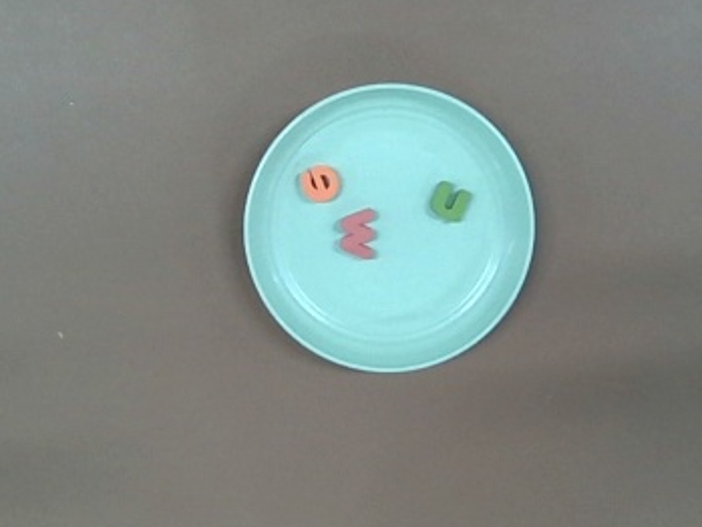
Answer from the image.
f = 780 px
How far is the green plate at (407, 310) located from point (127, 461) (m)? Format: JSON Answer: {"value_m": 0.243}
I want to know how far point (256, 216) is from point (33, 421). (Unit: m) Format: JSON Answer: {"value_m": 0.235}
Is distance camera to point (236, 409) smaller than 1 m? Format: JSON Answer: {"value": true}
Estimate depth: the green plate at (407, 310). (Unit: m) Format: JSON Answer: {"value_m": 0.565}
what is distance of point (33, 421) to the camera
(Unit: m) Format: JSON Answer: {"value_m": 0.584}
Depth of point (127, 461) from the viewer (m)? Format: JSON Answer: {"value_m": 0.590}
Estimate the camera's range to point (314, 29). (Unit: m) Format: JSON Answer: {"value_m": 0.536}
